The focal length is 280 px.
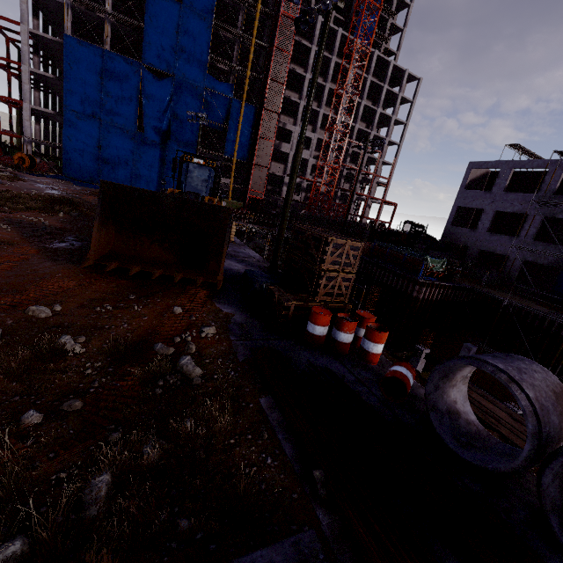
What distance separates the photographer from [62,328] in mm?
5629

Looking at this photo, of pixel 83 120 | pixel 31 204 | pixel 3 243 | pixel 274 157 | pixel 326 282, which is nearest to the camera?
pixel 326 282

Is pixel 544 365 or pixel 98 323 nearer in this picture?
pixel 98 323

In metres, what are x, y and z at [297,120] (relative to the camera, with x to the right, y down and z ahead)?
(2.78, -27.52, 48.00)

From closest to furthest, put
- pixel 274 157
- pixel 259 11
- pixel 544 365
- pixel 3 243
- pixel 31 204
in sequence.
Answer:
pixel 3 243 → pixel 31 204 → pixel 544 365 → pixel 259 11 → pixel 274 157

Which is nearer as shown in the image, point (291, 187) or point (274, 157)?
point (291, 187)

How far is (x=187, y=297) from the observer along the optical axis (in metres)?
7.97

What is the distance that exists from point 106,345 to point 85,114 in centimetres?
4291

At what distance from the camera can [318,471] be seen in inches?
145

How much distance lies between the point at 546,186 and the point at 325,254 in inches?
1139

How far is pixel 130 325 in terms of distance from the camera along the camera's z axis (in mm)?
6277

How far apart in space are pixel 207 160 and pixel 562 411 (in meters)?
12.9

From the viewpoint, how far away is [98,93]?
116 feet

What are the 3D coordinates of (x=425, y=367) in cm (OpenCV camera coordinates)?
(1108, 661, 2169)

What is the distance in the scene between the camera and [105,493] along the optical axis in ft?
9.86

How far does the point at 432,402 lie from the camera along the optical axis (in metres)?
5.11

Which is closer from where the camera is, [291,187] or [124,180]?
[291,187]

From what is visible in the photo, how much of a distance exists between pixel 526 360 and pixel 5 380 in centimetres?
811

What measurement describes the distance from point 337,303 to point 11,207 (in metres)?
16.9

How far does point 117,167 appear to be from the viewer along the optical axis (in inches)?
1518

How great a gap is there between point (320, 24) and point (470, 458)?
194 ft

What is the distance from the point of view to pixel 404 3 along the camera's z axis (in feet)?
176

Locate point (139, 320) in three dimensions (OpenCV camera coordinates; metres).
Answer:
(-3.29, 0.91, 6.52)
